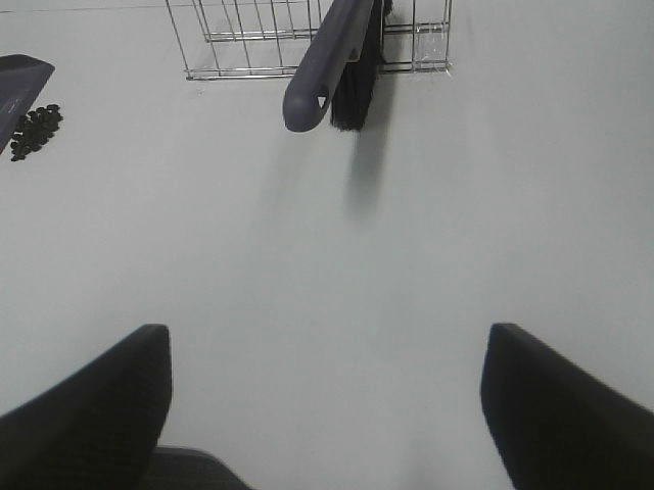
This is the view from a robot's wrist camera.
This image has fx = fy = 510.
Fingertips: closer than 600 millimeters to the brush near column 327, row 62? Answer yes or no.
Yes
